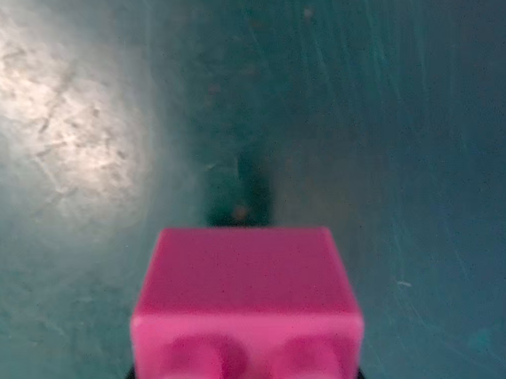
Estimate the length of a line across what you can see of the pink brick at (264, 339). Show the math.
Real span: about 4.2 cm
Edges: (131, 339), (361, 339)
Span in pixels = 361 - 131 = 230 px
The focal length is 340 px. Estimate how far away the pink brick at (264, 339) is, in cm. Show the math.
Depth = focal length * real span / span in pixels = 340 * 4.2 / 230 = 6.2 cm
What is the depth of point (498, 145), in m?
0.120
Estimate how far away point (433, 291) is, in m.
0.147
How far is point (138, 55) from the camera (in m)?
0.094
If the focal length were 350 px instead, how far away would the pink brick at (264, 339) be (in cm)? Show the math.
Depth = focal length * real span / span in pixels = 350 * 4.2 / 230 = 6.4 cm
